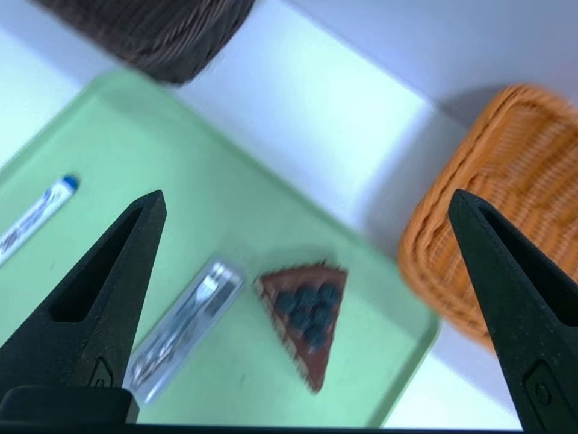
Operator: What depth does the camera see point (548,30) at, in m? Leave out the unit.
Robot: 0.279
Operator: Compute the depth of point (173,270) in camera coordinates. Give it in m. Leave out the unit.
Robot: 0.326
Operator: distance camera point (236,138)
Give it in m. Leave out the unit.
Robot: 0.365
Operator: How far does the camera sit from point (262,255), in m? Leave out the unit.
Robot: 0.339
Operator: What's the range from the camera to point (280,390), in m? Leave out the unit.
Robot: 0.313
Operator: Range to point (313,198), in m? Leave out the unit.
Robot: 0.359
